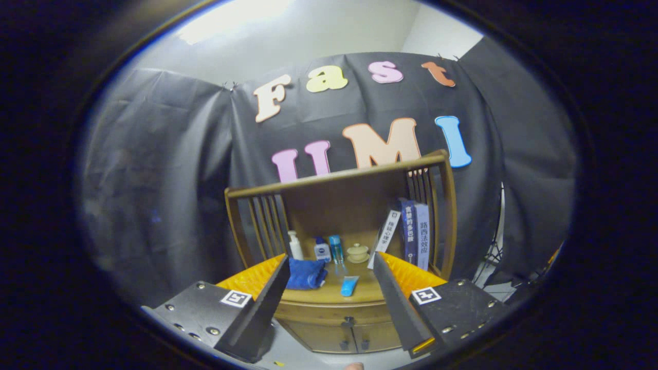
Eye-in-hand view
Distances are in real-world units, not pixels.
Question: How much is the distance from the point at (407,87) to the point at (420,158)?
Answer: 76.3 centimetres.

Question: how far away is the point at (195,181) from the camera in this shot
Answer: 62.0 centimetres.

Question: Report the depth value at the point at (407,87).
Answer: 71.0 centimetres.

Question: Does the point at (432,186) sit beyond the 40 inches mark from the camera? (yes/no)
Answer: No.

